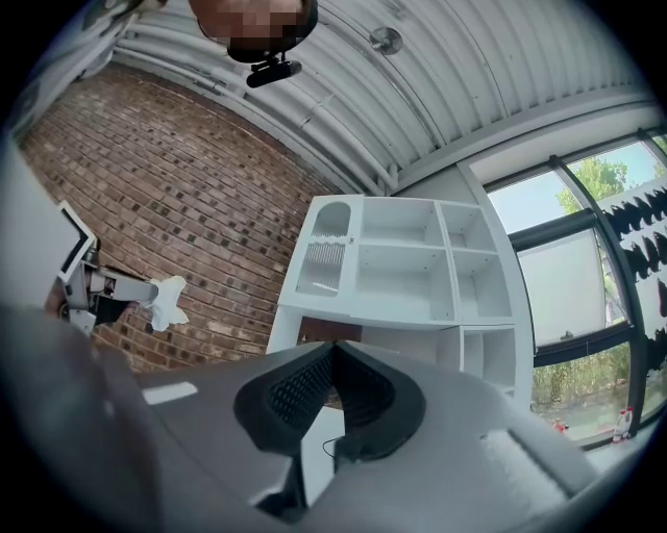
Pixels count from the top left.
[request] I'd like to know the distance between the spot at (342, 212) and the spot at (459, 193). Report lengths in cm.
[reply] approx. 104.8 centimetres
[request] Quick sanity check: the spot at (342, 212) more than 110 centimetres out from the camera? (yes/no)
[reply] no
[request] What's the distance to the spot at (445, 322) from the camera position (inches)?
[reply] approx. 18.3 inches
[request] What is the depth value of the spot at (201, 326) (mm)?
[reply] approx. 553 millimetres
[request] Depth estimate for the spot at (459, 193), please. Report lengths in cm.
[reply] approx. 102.6 centimetres
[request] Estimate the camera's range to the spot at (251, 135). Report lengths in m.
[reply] approx. 0.922 metres
